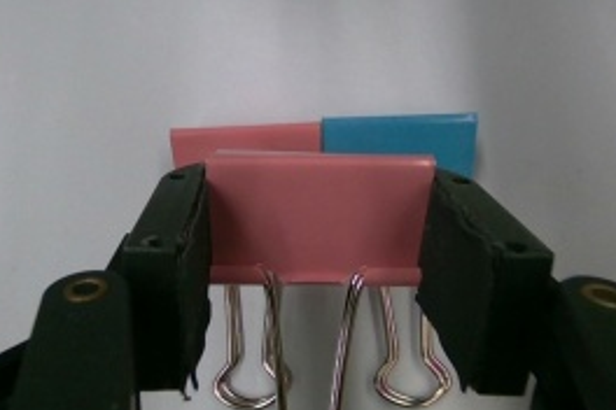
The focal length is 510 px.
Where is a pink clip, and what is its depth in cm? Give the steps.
Location: (316, 213)
Edges: (318, 282), (319, 154)
Size in the image = √((319 - 318)² + (282 - 154)²) = 128 px
Actual size ≈ 2.2 cm
Distance = focal length · actual size / size in the image = 510 · 2.2 / 128 = 8.8 cm
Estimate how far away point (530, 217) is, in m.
0.143
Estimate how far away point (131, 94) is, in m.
0.164
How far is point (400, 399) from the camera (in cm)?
12.8
